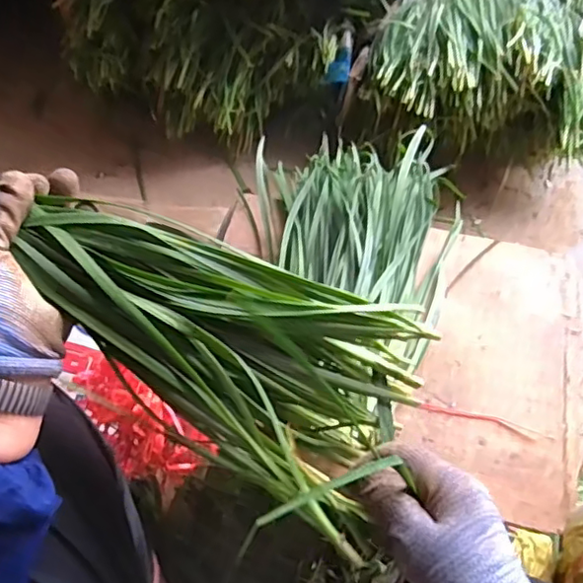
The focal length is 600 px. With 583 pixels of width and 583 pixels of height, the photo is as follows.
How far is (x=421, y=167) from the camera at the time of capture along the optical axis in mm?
823

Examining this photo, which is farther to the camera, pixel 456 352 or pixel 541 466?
pixel 456 352

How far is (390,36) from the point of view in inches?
42.53

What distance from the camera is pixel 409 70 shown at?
104.7cm

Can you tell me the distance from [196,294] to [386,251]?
15.02 inches

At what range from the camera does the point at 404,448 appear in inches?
15.15

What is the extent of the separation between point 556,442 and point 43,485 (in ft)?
1.765

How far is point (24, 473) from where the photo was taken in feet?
1.129

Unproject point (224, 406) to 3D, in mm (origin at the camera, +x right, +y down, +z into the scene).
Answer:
(-44, 76, 378)

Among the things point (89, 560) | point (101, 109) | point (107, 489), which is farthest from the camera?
point (101, 109)

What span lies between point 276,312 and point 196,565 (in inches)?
21.44

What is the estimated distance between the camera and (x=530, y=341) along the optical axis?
0.728 meters

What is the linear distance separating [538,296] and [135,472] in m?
0.601

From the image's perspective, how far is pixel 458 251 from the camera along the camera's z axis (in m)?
0.790

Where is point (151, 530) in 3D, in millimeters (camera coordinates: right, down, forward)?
(-202, 344, 802)

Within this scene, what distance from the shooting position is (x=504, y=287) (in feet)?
2.515

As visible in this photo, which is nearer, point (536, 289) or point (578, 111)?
point (536, 289)

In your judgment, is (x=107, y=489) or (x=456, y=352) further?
(x=456, y=352)

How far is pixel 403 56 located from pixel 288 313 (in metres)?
0.797

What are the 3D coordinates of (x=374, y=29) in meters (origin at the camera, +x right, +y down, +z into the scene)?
(0.131, -0.431, 1.098)

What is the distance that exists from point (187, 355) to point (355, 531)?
164 millimetres

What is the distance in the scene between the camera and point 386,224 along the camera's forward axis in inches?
29.40

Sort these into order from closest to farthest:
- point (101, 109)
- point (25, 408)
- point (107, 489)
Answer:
1. point (25, 408)
2. point (107, 489)
3. point (101, 109)
